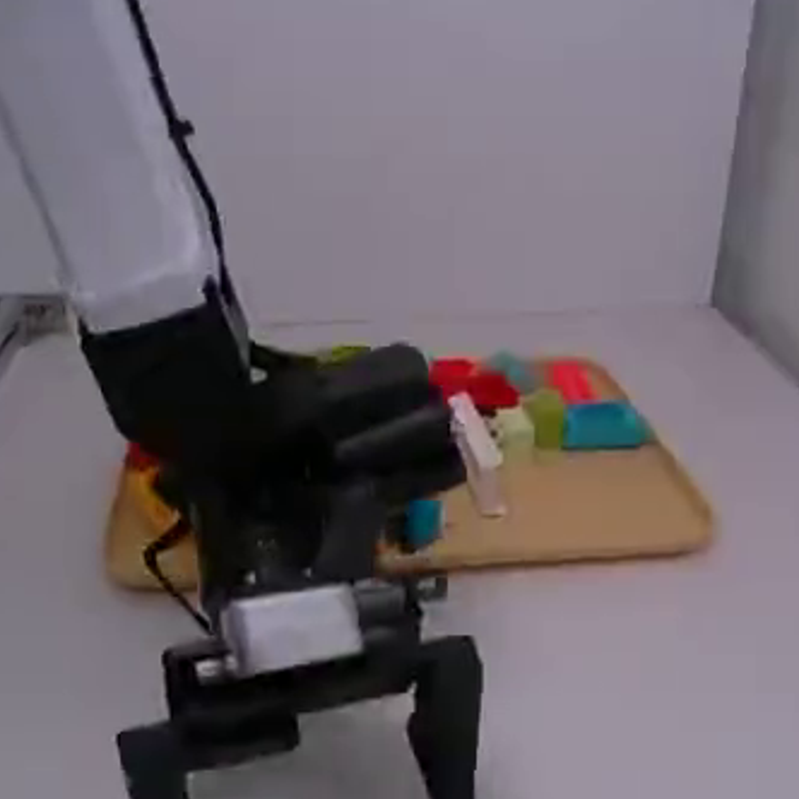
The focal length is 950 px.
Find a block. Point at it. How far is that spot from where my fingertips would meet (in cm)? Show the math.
Where the fingertips would meet: pixel (380, 742), depth ≈ 9.5 cm
Block: pixel (602, 422), depth ≈ 67.6 cm
Forward = object depth − fingertip depth = 67.6 − 9.5 = 58.1 cm
Right of the fingertips ≈ 16.3 cm
Down from the fingertips ≈ -1.6 cm
Total distance = √(forward² + right² + down²) = √(58.1² + 16.3² + (-1.6)²) = 60.4 cm
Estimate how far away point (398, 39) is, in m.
0.796
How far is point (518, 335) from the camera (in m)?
0.870
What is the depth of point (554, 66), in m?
0.818
